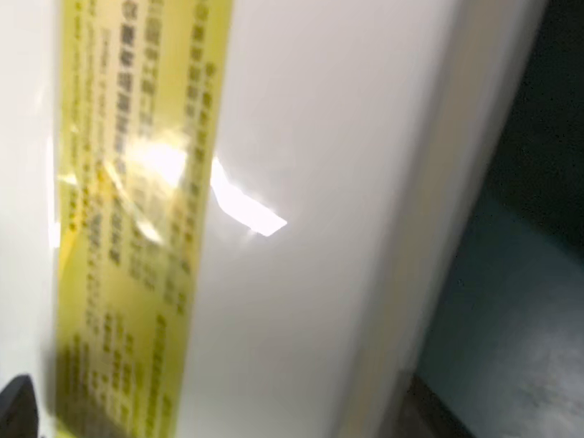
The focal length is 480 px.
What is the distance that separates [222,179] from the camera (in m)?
0.061

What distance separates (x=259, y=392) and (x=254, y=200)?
0.103ft

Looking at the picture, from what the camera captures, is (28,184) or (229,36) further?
(28,184)

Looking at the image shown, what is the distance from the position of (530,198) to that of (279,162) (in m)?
0.089

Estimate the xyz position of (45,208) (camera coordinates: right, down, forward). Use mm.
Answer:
(-43, -2, 79)

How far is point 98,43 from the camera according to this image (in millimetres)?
60

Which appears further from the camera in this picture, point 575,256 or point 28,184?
point 575,256

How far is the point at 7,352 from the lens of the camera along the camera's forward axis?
4.07 inches

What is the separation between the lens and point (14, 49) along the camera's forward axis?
2.70 inches

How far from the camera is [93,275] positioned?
0.079 meters

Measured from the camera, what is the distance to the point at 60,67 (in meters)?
0.064

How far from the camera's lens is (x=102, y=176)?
0.226 ft

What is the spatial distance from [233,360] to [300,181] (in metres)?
0.031

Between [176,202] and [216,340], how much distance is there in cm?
2.2

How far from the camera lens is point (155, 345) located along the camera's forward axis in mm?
80

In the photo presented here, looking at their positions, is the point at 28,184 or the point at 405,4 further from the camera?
the point at 28,184

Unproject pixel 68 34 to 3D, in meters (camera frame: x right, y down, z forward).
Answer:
(-0.032, -0.024, 0.061)

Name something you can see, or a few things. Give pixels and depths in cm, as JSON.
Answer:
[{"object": "yellow label", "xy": [145, 103], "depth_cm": 6.0}]
